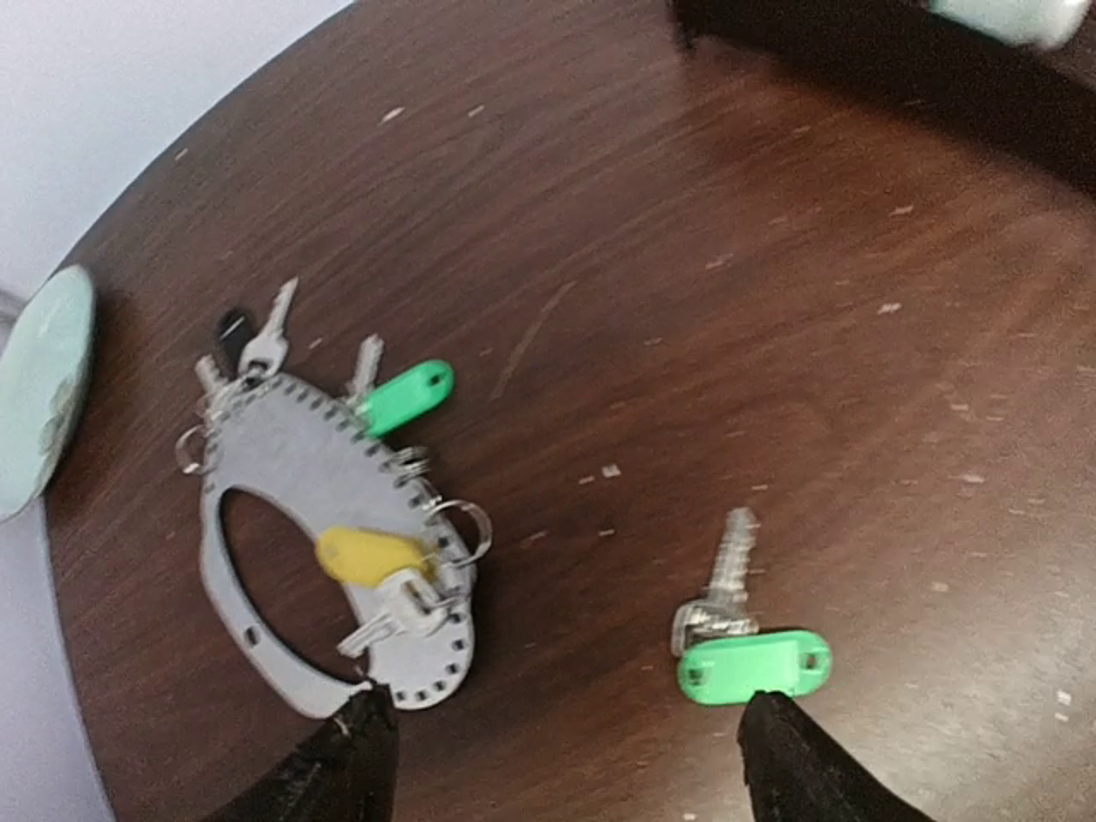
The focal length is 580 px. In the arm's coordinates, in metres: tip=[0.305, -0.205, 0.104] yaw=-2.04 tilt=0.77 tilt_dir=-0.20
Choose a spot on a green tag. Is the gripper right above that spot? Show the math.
Green tag: at (721, 672)
Where the gripper would land: (643, 664)
Error right in the image ≈ 0.026 m
Error up in the image ≈ -0.003 m
Image right, in the arm's axes = (cos(yaw), sin(yaw)) = (cos(-2.04), sin(-2.04)) = (-0.452, -0.892)
Image up, in the arm's axes = (-sin(yaw), cos(yaw)) = (0.892, -0.452)
Move = error right × image right + error up × image up = 0.026 × (-0.452, -0.892) + (-0.003) × (0.892, -0.452) = (-0.014, -0.022) m
Goal = tip + move = (0.305, -0.205) + (-0.014, -0.022) = (0.291, -0.227) m
Length of the move = √((-0.014)² + (-0.022)²) = 0.026 m
Lined up (within 0.02 m)? 0.026 ≥ 0.02, so no
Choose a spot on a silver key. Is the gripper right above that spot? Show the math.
Silver key: at (709, 617)
Where the gripper would land: (643, 664)
Error right in the image ≈ 0.023 m
Error up in the image ≈ 0.015 m
Image right, in the arm's axes = (cos(yaw), sin(yaw)) = (cos(-2.04), sin(-2.04)) = (-0.452, -0.892)
Image up, in the arm's axes = (-sin(yaw), cos(yaw)) = (0.892, -0.452)
Move = error right × image right + error up × image up = 0.023 × (-0.452, -0.892) + 0.015 × (0.892, -0.452) = (0.003, -0.027) m
Goal = tip + move = (0.305, -0.205) + (0.003, -0.027) = (0.308, -0.232) m
Length of the move = √(0.003² + (-0.027)²) = 0.027 m
Lined up (within 0.02 m)? 0.027 ≥ 0.02, so no
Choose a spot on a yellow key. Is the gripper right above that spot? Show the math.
Yellow key: at (355, 555)
Where the gripper would land: (643, 664)
Error right in the image ≈ -0.102 m
Error up in the image ≈ 0.036 m
Image right, in the arm's axes = (cos(yaw), sin(yaw)) = (cos(-2.04), sin(-2.04)) = (-0.452, -0.892)
Image up, in the arm's axes = (-sin(yaw), cos(yaw)) = (0.892, -0.452)
Move = error right × image right + error up × image up = -0.102 × (-0.452, -0.892) + 0.036 × (0.892, -0.452) = (0.078, 0.075) m
Goal = tip + move = (0.305, -0.205) + (0.078, 0.075) = (0.383, -0.130) m
Length of the move = √(0.078² + 0.075²) = 0.108 m
Lined up (within 0.02 m)? 0.108 ≥ 0.02, so no
